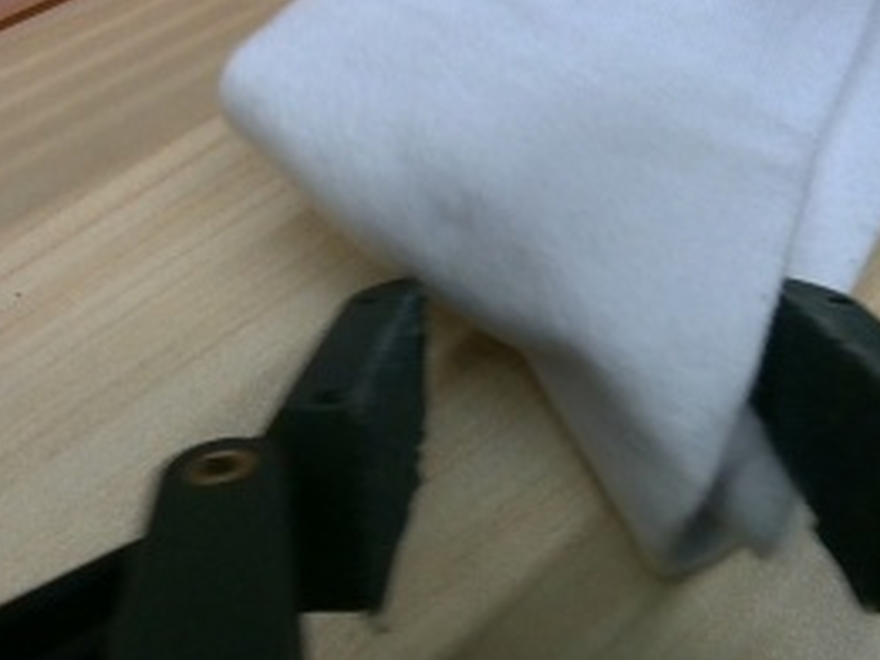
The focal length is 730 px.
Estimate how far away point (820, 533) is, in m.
0.078
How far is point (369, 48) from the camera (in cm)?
9.3
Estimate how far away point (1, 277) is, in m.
0.116
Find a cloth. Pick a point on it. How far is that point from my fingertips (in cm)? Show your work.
Where the fingertips would meet: pixel (591, 337), depth ≈ 11.4 cm
Cloth: pixel (574, 139), depth ≈ 9.0 cm
Ahead = object depth − fingertip depth = 9.0 − 11.4 = -2.4 cm
Right of the fingertips ≈ -0.4 cm
Down from the fingertips ≈ -2.6 cm
Distance = √(ahead² + right² + down²) = √((-2.4)² + (-0.4)² + (-2.6)²) = 3.6 cm
